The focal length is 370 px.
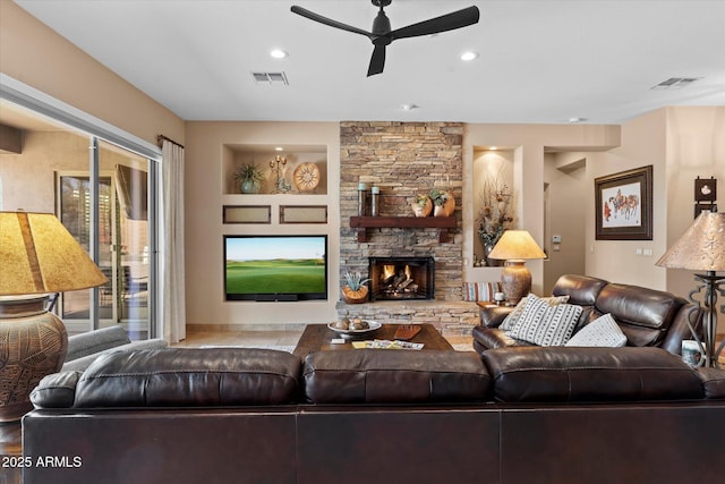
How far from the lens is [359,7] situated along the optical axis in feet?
8.26

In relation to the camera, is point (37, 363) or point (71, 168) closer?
point (37, 363)

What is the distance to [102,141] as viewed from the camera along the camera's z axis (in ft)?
11.5

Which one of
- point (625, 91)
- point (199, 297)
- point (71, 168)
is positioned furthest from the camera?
point (199, 297)

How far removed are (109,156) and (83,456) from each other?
341cm

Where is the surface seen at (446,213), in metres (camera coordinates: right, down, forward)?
(1.11, -0.37, 4.91)

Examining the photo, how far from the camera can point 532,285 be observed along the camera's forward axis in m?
5.22

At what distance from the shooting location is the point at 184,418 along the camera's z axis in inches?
41.3

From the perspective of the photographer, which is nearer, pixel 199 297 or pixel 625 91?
pixel 625 91

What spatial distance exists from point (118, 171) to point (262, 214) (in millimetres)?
1723

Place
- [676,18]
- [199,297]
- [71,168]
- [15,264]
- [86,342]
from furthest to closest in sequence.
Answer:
[199,297], [71,168], [676,18], [86,342], [15,264]

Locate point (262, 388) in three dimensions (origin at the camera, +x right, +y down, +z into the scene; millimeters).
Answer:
(-299, 436, 1115)

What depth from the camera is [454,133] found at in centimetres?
507

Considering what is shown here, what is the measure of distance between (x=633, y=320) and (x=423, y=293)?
112 inches

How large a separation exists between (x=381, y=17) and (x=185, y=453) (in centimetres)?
240

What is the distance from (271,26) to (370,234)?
9.45 ft

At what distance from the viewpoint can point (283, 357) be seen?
4.02 ft

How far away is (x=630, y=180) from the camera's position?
4918mm

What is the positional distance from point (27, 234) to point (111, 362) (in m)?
0.53

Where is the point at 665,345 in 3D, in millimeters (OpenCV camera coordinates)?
(1847, 628, 2281)

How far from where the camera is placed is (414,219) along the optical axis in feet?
16.0

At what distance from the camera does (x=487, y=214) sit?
538 cm

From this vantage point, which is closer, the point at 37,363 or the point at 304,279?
the point at 37,363
